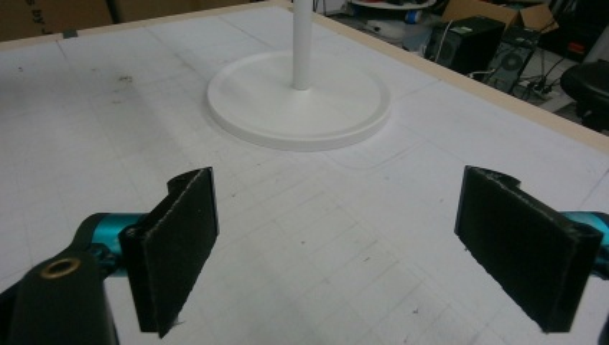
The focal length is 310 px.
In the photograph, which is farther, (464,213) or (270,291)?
(270,291)

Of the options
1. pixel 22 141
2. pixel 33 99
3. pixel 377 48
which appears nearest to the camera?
pixel 22 141

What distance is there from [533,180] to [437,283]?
15.4cm

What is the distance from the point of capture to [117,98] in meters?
0.34

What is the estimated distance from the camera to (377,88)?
0.36 metres

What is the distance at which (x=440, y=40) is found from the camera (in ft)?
5.28

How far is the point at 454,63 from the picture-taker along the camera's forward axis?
5.186 feet

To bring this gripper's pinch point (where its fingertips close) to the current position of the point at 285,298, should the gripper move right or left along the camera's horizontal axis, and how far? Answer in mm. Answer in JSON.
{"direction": "left", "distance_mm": 20}

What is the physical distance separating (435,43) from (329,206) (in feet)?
5.61

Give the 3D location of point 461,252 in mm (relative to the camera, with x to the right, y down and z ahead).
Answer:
(109, 55, 214)

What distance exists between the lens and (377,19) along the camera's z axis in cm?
274.5

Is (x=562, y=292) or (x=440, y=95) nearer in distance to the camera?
(x=562, y=292)

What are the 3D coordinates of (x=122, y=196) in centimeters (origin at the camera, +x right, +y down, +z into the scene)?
(-13.8, 1.8, 23.7)

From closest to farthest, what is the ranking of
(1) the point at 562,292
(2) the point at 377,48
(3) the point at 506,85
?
(1) the point at 562,292 → (2) the point at 377,48 → (3) the point at 506,85

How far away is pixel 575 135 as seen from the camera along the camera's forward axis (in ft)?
1.08

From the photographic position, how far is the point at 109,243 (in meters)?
0.07

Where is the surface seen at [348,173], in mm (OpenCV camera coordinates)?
(38, 1, 268)

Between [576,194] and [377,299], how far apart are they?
0.21m

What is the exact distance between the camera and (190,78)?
0.38 meters

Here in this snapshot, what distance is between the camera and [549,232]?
68 mm

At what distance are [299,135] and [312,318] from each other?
0.16m

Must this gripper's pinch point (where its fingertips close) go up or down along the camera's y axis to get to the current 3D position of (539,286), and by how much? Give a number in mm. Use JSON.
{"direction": "down", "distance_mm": 20}

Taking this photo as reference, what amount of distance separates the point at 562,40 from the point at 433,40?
4.636 ft

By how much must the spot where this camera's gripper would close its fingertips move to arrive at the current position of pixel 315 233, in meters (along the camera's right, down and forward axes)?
(-0.001, 0.037, 0.107)

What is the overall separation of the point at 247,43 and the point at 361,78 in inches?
7.82

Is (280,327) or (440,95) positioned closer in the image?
(280,327)

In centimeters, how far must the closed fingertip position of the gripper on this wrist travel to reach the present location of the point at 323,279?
10.2
